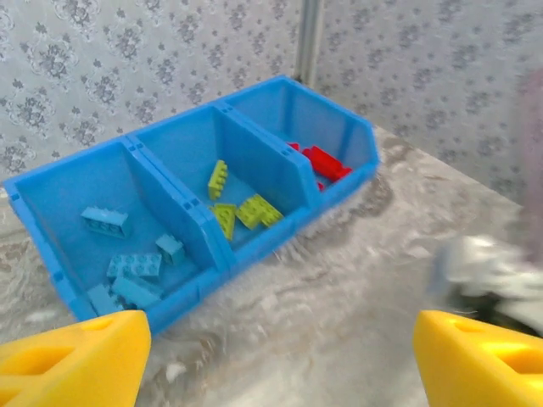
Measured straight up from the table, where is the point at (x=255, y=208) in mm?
29
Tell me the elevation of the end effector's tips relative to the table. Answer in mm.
303
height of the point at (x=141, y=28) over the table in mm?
179
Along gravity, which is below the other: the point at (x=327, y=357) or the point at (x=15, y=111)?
point at (x=327, y=357)
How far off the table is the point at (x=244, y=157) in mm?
58
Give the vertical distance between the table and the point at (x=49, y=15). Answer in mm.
220
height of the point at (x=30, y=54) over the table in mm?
178
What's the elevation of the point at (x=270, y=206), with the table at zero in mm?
16
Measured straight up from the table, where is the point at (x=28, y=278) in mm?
0
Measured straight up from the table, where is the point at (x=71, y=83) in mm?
123
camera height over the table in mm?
394
